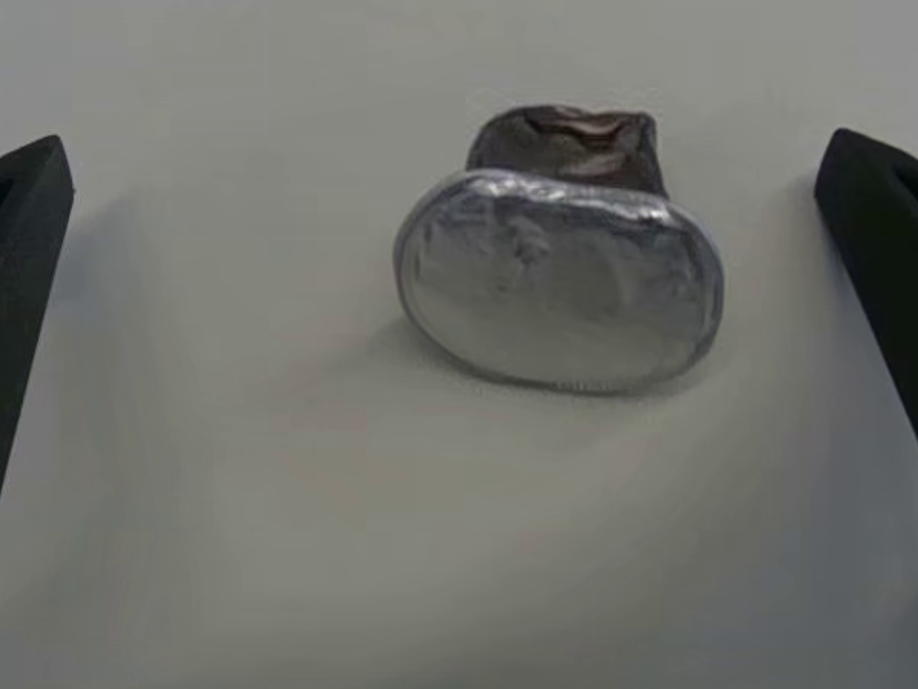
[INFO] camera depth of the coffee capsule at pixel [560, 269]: 4.2 in
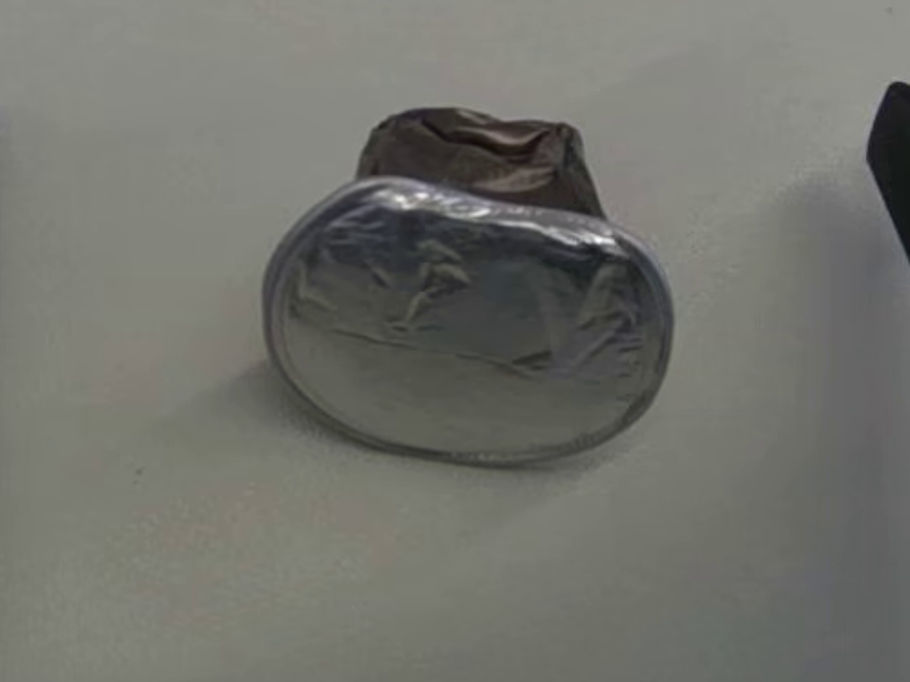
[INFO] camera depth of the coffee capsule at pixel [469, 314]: 4.0 in
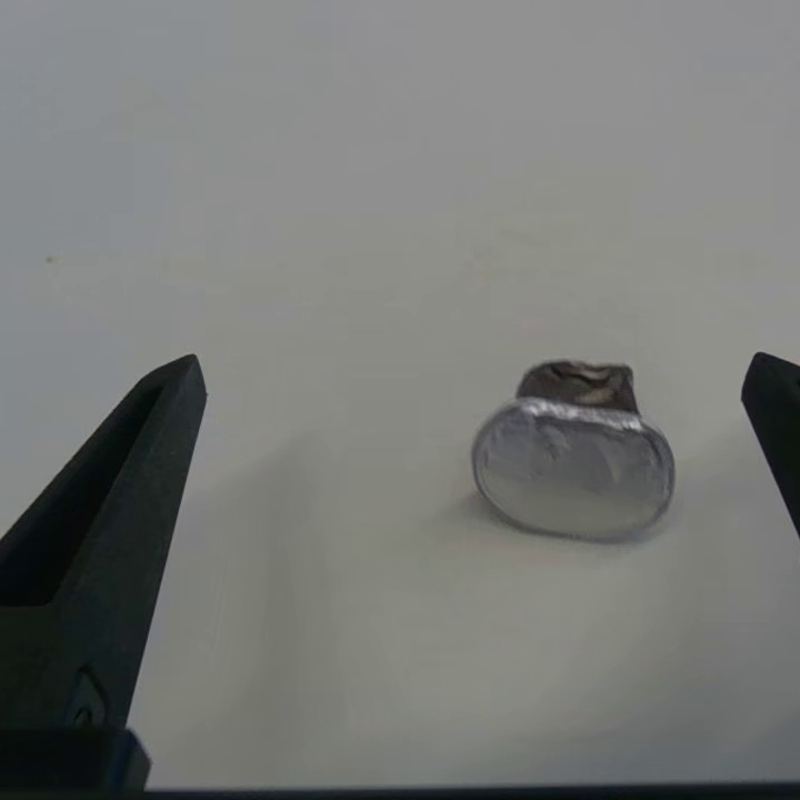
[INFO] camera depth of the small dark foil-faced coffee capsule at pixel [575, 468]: 5.0 in
